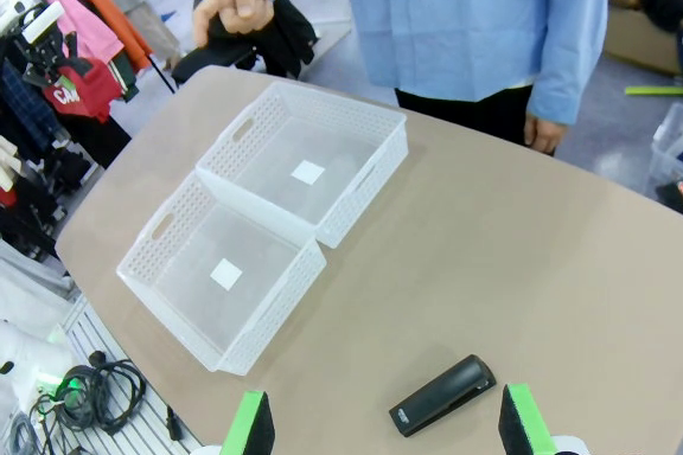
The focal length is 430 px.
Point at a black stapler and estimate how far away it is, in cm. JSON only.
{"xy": [441, 396], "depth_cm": 42.5}
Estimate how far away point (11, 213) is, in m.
1.74
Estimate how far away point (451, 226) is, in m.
0.57
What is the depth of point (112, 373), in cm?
77.5
